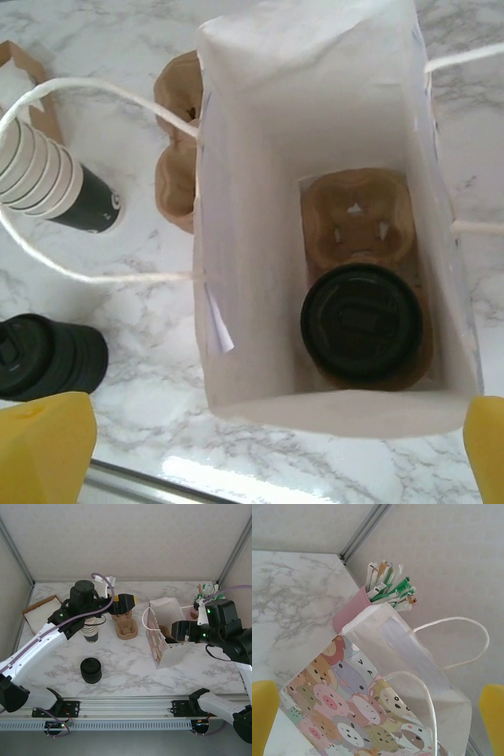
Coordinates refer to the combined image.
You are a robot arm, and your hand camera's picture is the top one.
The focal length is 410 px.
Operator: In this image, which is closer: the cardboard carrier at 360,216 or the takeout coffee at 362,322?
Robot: The takeout coffee.
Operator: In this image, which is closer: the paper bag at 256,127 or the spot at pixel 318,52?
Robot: The spot at pixel 318,52.
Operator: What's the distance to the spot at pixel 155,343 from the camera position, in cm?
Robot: 49.7 cm.
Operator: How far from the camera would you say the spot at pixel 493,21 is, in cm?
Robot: 45.4 cm.
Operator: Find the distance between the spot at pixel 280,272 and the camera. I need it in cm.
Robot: 33.2 cm.
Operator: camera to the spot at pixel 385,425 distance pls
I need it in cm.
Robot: 15.8 cm.
